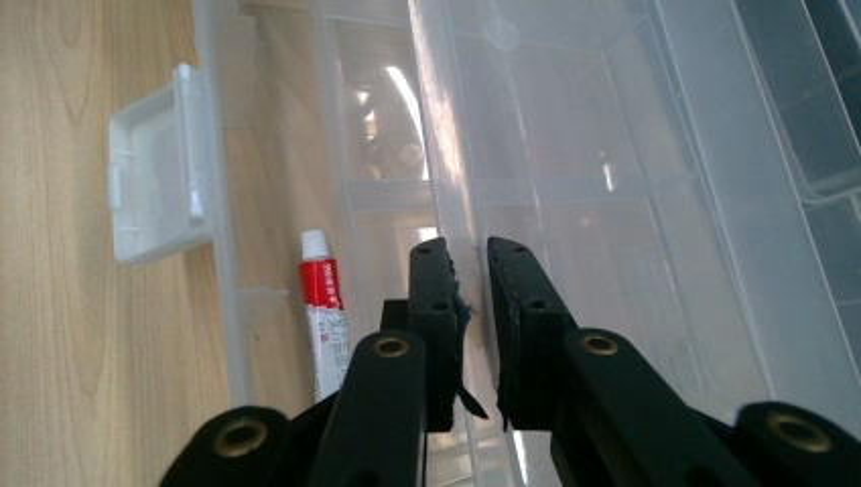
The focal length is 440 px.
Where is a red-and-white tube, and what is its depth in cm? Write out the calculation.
Pixel: (317, 268)
Opposite edges: (307, 316), (341, 312)
Size in the image = √((341 − 307)² + (316 − 312)²) = 34 px
Actual size ≈ 1.8 cm
Depth = focal length × actual size ÷ size in the image = 440 × 1.8 ÷ 34 = 23.3 cm
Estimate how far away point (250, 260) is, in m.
0.251
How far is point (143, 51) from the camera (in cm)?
26.0
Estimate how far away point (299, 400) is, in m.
0.240
